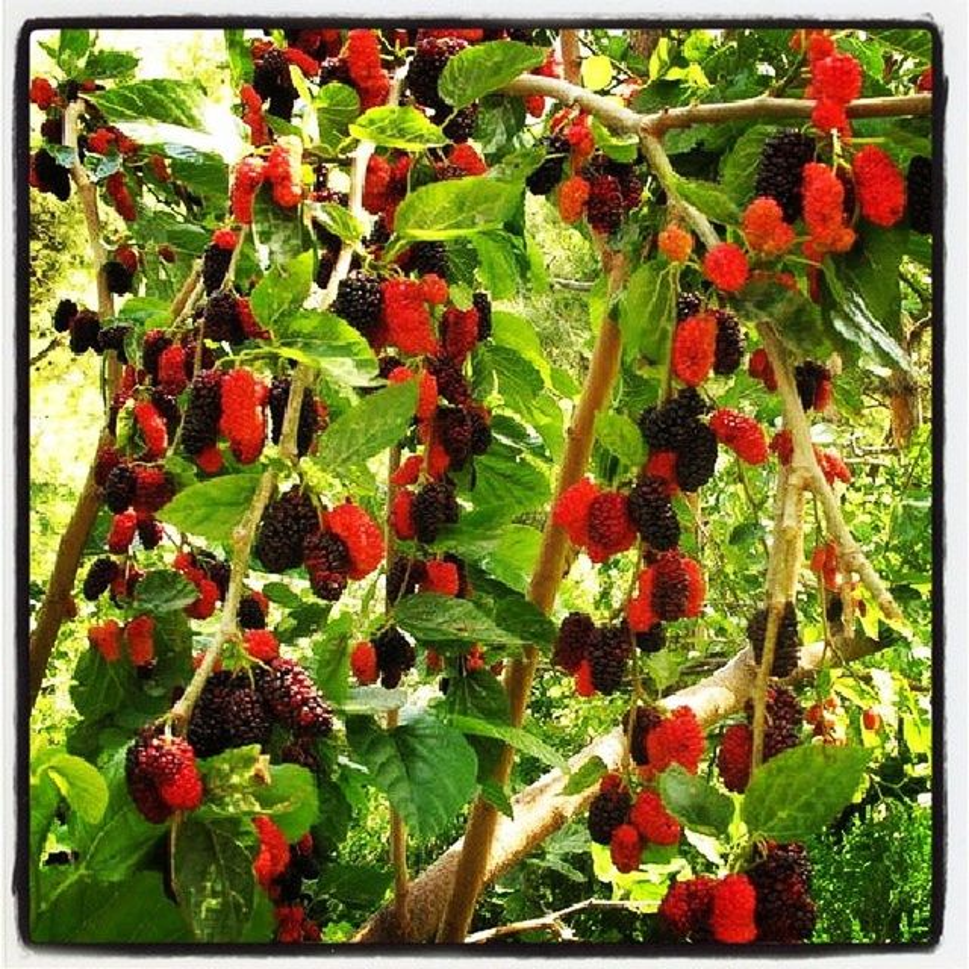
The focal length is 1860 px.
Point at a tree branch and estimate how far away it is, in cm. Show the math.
Position in the image: (541, 600)
Opposite edges: (450, 939), (626, 267)
Apparent span = √((626 − 450)² + (939 − 267)²) = 695 px
True span ≈ 26.8 cm
Distance from the camera = focal length × true span ÷ apparent span = 1860 × 26.8 ÷ 695 = 71.7 cm
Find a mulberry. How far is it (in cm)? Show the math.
Position in the image: (783, 895)
Opposite edges: (780, 845), (786, 944)
Apparent span = √((786 − 780)² + (944 − 845)²) = 99 px
True span ≈ 2.6 cm
Distance from the camera = focal length × true span ÷ apparent span = 1860 × 2.6 ÷ 99 = 48.8 cm
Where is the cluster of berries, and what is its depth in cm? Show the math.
Position in the image: (745, 903)
Opposite edges: (660, 919), (809, 891)
Apparent span = √((809 − 660)² + (919 − 891)²) = 152 px
True span ≈ 4.0 cm
Distance from the camera = focal length × true span ÷ apparent span = 1860 × 4.0 ÷ 152 = 48.9 cm
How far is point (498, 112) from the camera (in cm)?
68.3
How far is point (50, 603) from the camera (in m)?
0.706
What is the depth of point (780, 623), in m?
0.499
